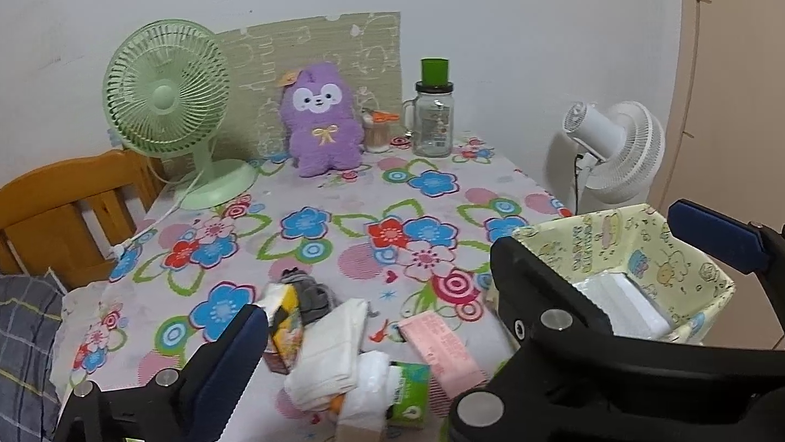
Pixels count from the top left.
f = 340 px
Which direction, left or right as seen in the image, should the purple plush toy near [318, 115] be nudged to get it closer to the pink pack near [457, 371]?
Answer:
right
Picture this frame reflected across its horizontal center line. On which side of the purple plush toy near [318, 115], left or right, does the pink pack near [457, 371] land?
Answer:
right
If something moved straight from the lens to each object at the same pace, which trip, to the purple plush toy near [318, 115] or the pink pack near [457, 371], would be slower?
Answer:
the purple plush toy
